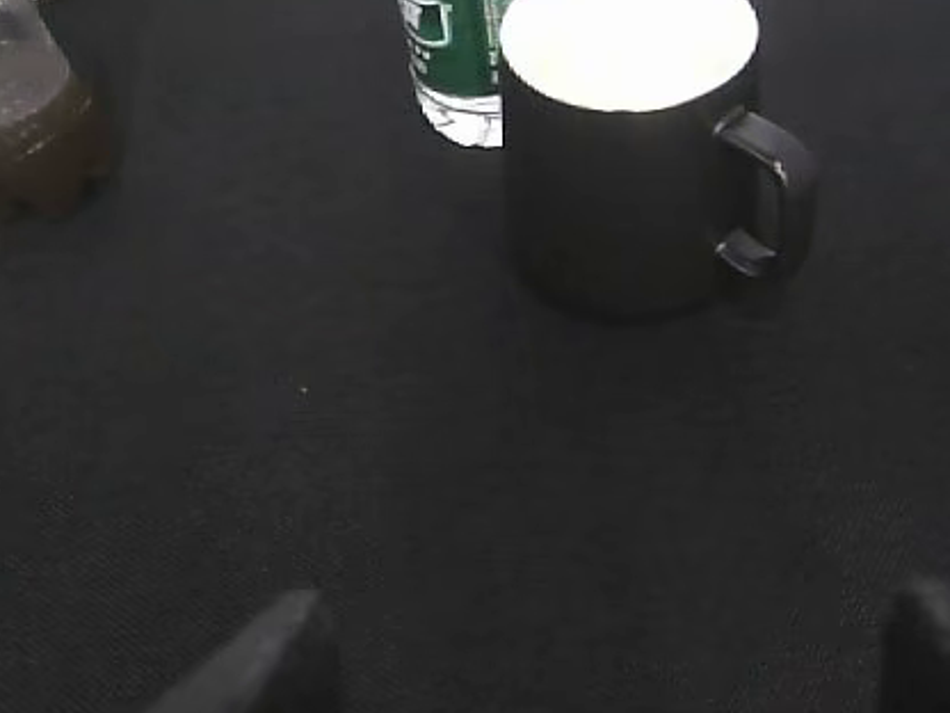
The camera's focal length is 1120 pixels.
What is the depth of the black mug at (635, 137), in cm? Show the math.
Physical size ≈ 8.5 cm
Opposite edges: (503, 142), (790, 132)
Apparent size = √((790 − 503)² + (142 − 132)²) = 287 px
Depth = focal length × physical size ÷ apparent size = 1120 × 8.5 ÷ 287 = 33.2 cm
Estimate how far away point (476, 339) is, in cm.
35.5
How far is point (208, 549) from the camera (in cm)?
31.2
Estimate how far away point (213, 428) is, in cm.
33.7
